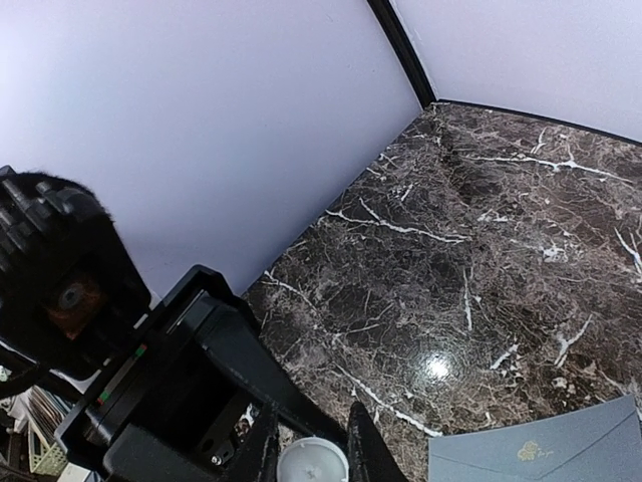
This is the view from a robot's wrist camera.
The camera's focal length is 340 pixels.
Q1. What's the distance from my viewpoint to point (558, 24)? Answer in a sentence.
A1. I'd say 343 millimeters.

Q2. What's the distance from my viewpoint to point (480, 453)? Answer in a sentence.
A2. I'd say 266 millimeters.

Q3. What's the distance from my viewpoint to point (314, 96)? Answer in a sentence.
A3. I'd say 607 millimeters.

